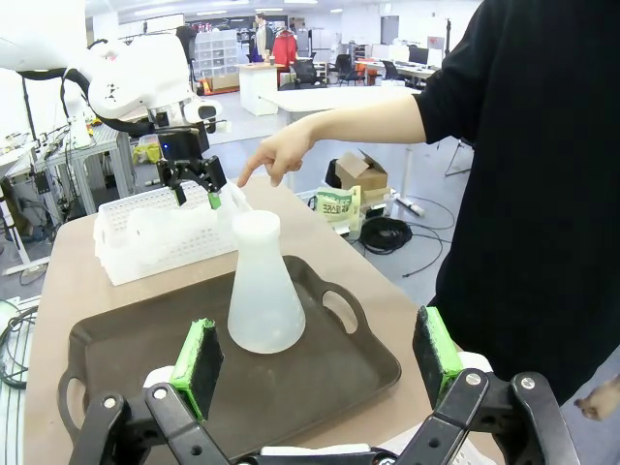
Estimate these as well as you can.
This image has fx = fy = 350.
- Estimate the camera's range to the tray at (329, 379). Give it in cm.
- It's about 39.7 cm away.
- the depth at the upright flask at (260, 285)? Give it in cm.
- Maybe 37.9 cm.
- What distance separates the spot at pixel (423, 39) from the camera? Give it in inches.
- It's 199.4 in away.
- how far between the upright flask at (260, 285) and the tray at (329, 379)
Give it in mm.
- approx 141 mm
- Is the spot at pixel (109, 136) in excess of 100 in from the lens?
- no
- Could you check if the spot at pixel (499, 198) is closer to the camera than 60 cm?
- yes
